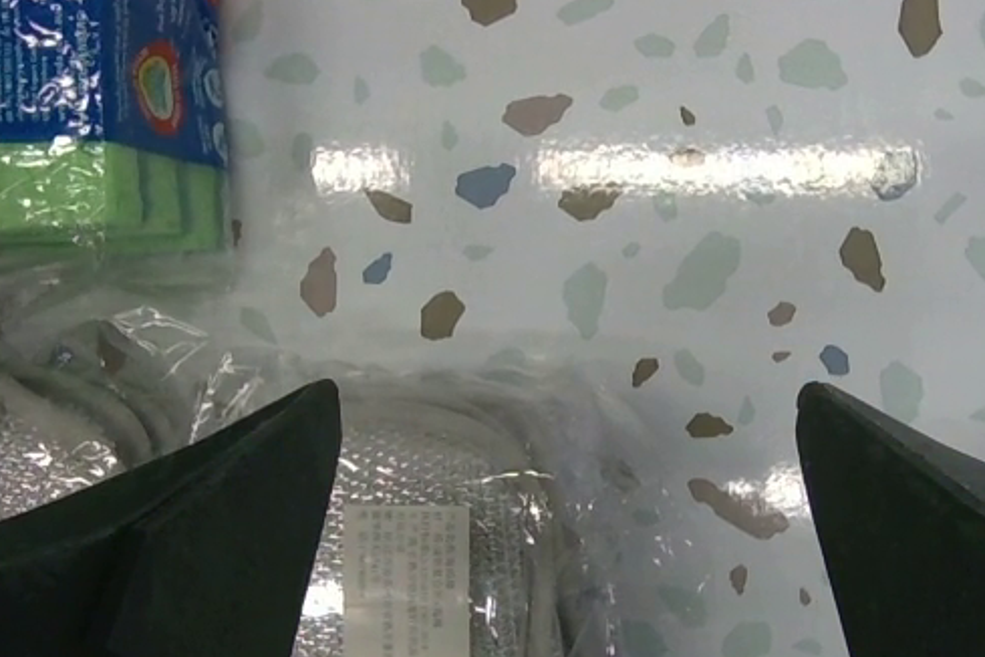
How far forward must the end effector still travel before its fingertips draw even with the green-and-blue sponge pack? Round it. Tell me briefly.
7 cm forward.
What's the sideways correction so the jaws line up with the green-and-blue sponge pack? Round it. Tell me briefly.
12 cm to the left, approximately.
